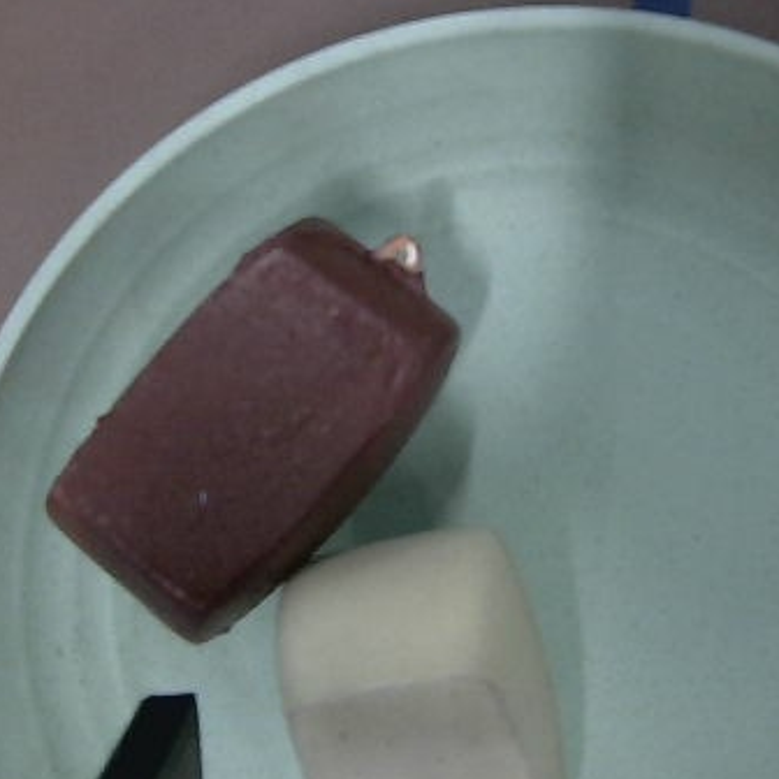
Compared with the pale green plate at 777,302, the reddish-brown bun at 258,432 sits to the left in the photo.
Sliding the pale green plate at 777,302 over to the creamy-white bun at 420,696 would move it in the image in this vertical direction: down.
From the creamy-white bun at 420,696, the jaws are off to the right as seen in the photo.
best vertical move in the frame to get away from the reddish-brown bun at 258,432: down
